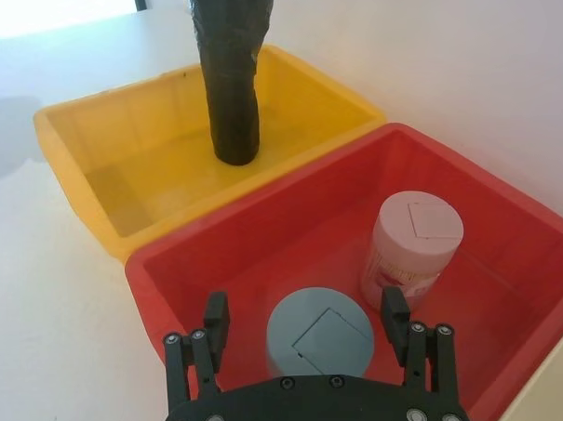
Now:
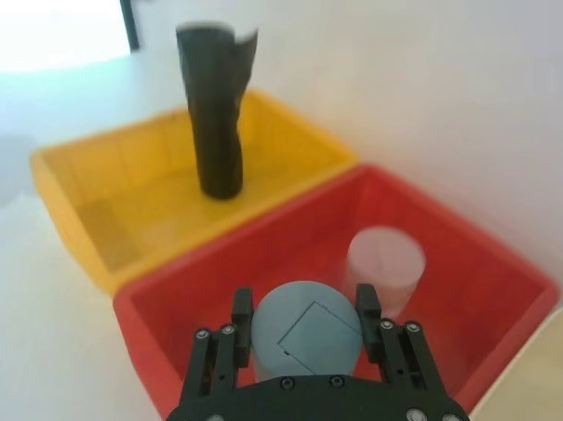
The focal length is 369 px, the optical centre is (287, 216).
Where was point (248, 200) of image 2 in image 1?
[265, 163]
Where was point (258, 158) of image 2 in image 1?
[274, 120]
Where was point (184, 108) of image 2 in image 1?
[196, 63]
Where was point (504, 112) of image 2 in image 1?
[556, 62]
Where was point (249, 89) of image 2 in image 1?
[267, 44]
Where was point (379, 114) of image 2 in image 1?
[407, 70]
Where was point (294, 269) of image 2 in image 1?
[315, 236]
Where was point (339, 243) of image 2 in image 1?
[362, 210]
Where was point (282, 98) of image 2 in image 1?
[299, 56]
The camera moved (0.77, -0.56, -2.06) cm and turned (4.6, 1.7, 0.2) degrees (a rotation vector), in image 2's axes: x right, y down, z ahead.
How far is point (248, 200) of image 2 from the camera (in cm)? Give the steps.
Match in image 1: (265, 163)
Lens distortion: small
Corrected for the turn = (265, 163) rotated by (-4.6, -1.7, -0.2) degrees = (254, 193)
Disparity in y = 193 − 200 = -7 px, too small to triangulate
Estimated depth ≈ 38.7 cm
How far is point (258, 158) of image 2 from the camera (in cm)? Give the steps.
Match in image 1: (274, 120)
Lens distortion: small
Corrected for the turn = (274, 120) rotated by (-4.6, -1.7, -0.2) degrees = (263, 151)
Disparity in y = 151 − 158 = -7 px, too small to triangulate
Estimated depth ≈ 44.0 cm
